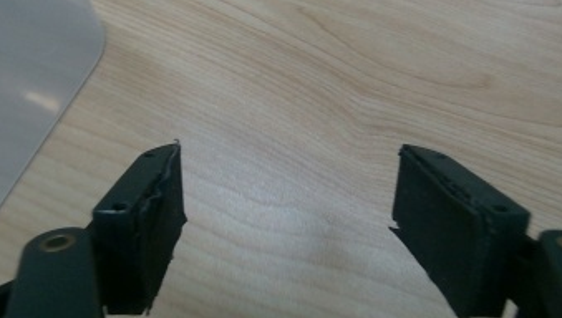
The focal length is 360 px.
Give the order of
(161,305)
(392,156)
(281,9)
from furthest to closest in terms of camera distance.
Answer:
(281,9) > (392,156) > (161,305)

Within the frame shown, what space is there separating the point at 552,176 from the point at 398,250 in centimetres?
7.7

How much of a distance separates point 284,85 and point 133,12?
0.086 meters

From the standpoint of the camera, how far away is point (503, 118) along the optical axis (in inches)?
6.61

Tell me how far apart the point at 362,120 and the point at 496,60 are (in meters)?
0.075

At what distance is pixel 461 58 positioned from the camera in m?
0.177

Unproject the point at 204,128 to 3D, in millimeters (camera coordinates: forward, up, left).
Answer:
(157, 14, 34)

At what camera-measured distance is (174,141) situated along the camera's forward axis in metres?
0.154

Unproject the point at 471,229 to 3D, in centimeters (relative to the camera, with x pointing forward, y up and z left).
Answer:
(7.2, -1.4, -3.7)

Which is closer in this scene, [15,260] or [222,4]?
[15,260]

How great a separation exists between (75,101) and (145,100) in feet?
0.104

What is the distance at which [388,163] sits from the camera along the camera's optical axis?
15.7 centimetres

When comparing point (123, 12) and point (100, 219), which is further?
point (123, 12)

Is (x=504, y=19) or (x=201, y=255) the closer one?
(x=201, y=255)

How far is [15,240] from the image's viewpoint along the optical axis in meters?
0.136

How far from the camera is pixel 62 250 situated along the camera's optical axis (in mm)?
61

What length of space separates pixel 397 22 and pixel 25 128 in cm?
18.2

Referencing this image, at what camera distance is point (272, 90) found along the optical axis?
0.165 m

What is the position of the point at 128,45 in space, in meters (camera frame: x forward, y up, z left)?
(0.167, 0.055, 0.074)

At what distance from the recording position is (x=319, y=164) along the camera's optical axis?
6.10 inches

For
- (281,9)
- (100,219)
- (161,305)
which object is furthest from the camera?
(281,9)

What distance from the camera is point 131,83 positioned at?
161 mm
